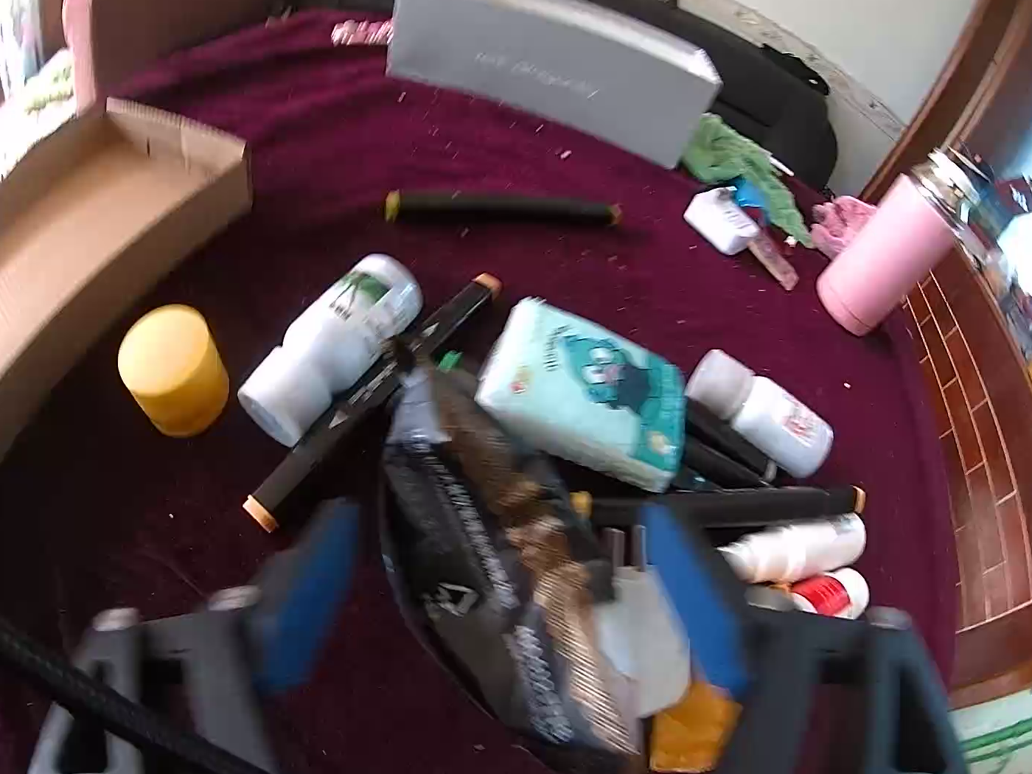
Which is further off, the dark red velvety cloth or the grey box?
The grey box
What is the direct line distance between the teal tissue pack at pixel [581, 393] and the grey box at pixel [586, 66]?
296 mm
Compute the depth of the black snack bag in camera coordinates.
107 mm
